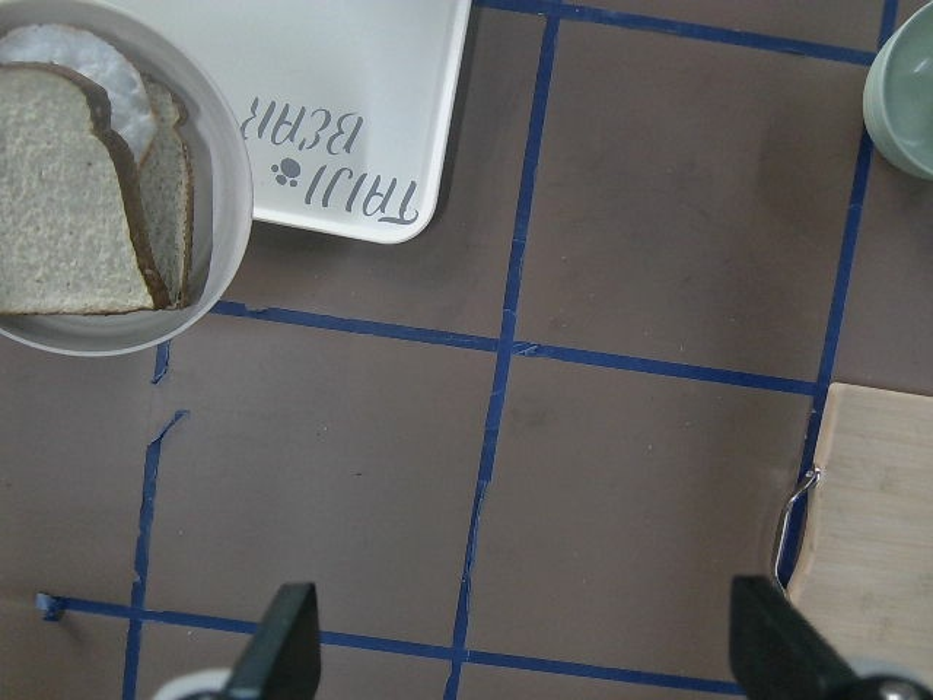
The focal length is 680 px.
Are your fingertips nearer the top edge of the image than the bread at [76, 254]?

No.

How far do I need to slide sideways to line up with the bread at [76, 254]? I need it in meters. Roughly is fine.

Probably 0.21 meters to the left.

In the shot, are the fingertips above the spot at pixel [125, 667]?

Yes.

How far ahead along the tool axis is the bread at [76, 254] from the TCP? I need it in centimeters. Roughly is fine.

About 19 centimeters along the axis.

